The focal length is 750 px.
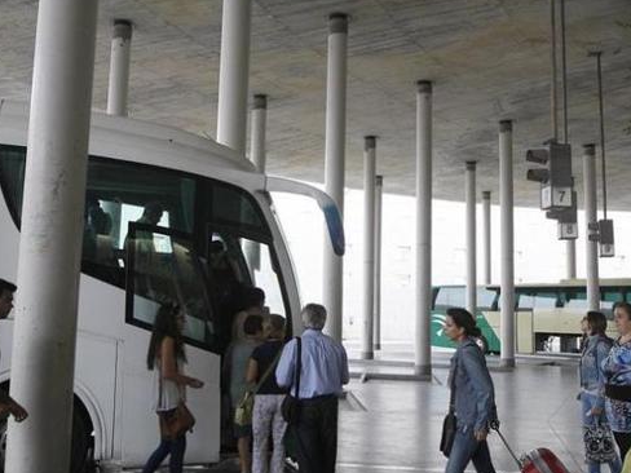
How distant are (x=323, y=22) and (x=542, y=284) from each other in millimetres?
16721

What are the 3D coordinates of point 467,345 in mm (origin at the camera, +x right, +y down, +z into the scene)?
(1022, 736, 5043)

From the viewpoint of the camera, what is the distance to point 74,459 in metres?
6.27

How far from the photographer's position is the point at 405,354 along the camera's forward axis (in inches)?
1213

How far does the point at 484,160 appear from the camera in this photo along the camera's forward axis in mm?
29607

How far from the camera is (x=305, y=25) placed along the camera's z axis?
16301mm

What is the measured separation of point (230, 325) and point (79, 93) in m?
2.57

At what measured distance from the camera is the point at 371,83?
66.1 feet

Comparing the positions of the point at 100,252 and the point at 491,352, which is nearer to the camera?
the point at 100,252

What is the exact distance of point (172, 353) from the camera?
18.9 ft

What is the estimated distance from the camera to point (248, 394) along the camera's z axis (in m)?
6.33

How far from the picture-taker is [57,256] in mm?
4943

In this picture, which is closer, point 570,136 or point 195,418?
point 195,418

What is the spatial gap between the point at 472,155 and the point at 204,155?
22951 millimetres

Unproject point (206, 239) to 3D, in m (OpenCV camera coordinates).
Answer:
(-0.98, 0.03, 6.69)

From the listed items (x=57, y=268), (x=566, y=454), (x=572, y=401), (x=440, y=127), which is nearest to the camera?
(x=57, y=268)

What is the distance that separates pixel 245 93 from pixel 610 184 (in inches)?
1040

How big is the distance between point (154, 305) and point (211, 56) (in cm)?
1305

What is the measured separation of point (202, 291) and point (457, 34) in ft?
39.8

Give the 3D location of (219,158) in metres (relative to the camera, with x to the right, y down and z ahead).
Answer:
(-0.91, -0.74, 7.05)

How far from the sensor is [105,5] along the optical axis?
15.4 meters

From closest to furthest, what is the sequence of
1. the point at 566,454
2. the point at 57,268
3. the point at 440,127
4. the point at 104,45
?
the point at 57,268 → the point at 566,454 → the point at 104,45 → the point at 440,127

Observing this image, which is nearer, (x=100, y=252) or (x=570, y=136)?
(x=100, y=252)
